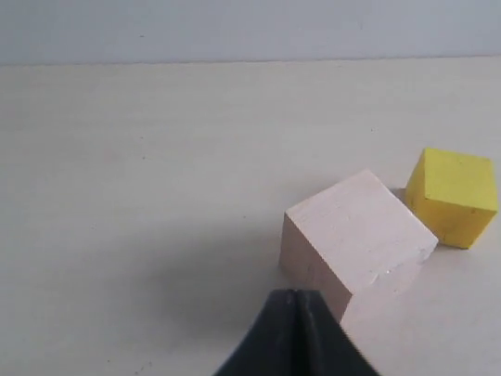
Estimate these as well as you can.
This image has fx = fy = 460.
(1) To reach the large cube at pixel 357,243 starting at the yellow cube at pixel 452,195, which would be the wrong way to move in the image, left or right?
Solution: right
(2) To swap the places of the yellow cube at pixel 452,195 and the large cube at pixel 357,243, which way in the image must the large cube at pixel 357,243 move, left or right?
Solution: right
